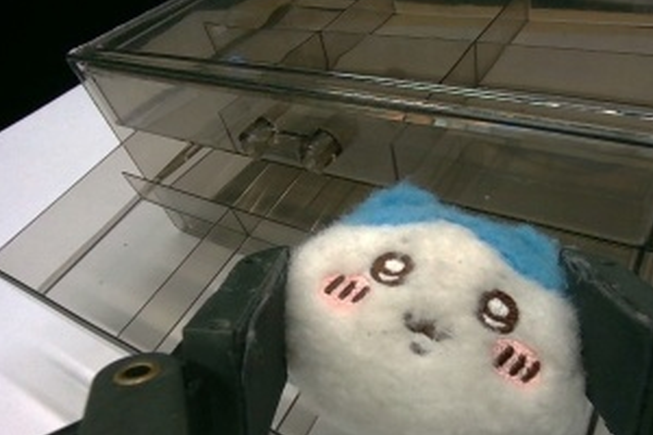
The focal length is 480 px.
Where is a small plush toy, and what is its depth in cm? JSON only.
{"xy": [432, 327], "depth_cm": 7.1}
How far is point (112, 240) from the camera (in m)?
0.216
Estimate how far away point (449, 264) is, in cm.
7.4
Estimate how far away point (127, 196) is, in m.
0.220
